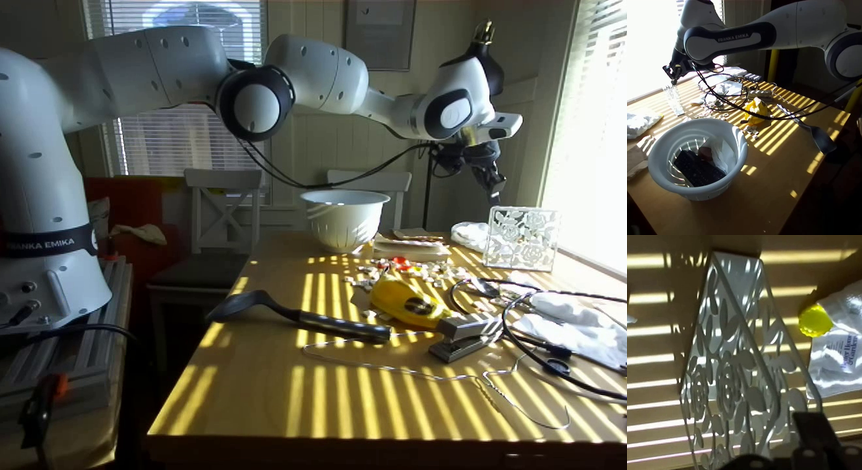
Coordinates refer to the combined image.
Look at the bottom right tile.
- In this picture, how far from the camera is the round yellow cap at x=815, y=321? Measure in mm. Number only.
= 341
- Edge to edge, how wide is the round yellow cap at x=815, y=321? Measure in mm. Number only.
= 28
